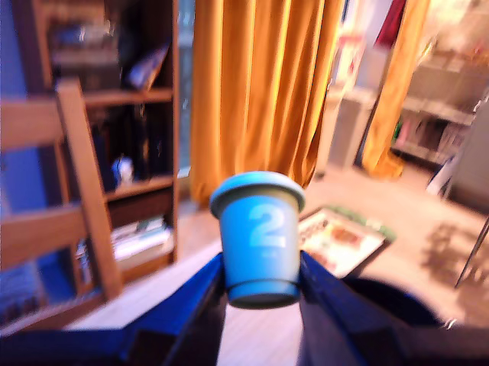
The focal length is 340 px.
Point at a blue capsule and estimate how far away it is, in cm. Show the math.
Position in the image: (257, 238)
Edges: (257, 171), (257, 309)
Apparent size = 309 - 171 = 138 px
Real size: about 4.7 cm
Depth = focal length * real size / apparent size = 340 * 4.7 / 138 = 11.6 cm
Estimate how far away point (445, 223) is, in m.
1.99
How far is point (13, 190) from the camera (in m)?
1.18
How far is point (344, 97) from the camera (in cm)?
231.8
